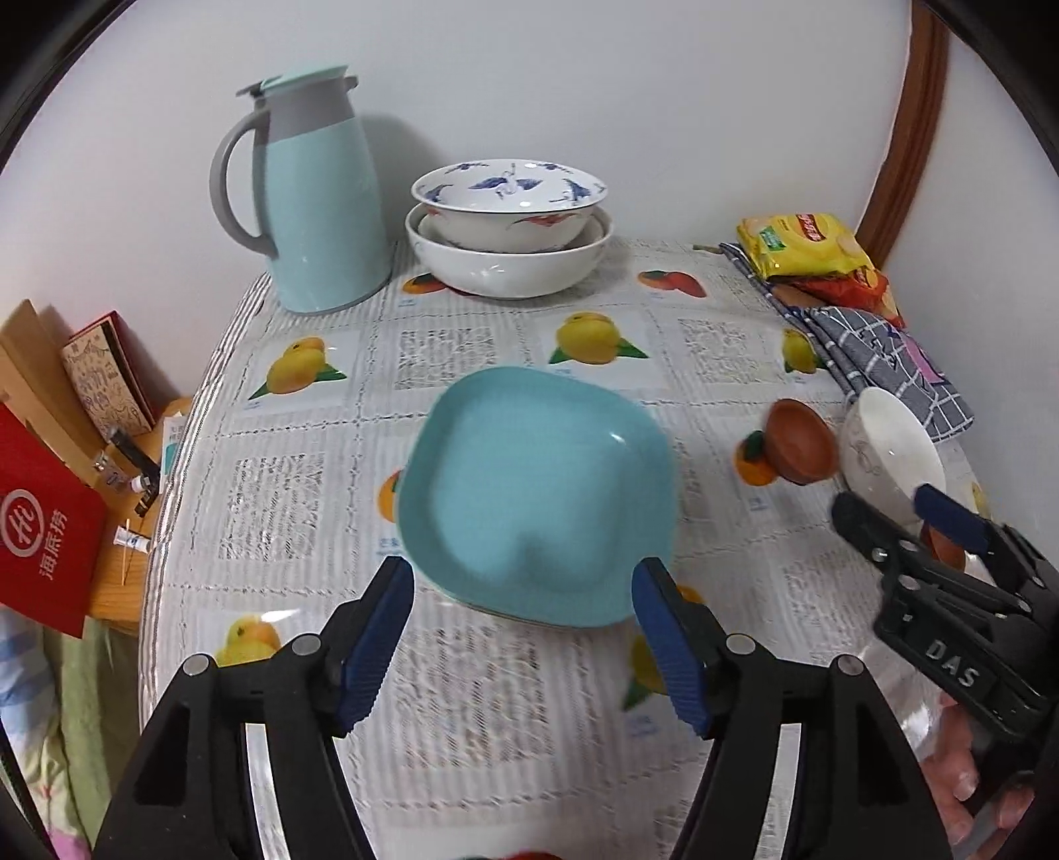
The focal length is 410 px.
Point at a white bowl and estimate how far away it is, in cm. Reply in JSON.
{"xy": [869, 443], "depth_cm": 21.5}
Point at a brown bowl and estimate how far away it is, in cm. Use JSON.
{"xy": [799, 443], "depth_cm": 26.8}
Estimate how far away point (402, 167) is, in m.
0.353
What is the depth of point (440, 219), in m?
0.293
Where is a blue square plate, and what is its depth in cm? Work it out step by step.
Location: (535, 491)
Edge pixels: (407, 465), (674, 529)
Span in the image = sqrt((674 - 407)**2 + (529 - 465)**2) = 275 px
True span ~ 14.2 cm
Distance = focal length * true span / span in the image = 410 * 14.2 / 275 = 21.2 cm
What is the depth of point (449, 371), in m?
0.297
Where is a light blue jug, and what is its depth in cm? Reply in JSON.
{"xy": [322, 240], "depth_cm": 28.6}
